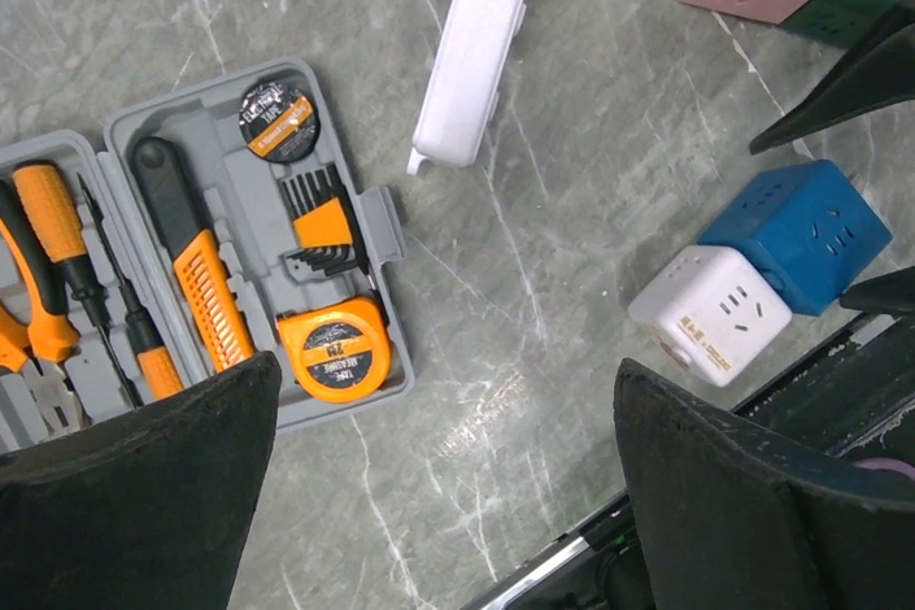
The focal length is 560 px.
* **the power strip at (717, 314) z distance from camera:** 29 centimetres
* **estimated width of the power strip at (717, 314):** 7 centimetres
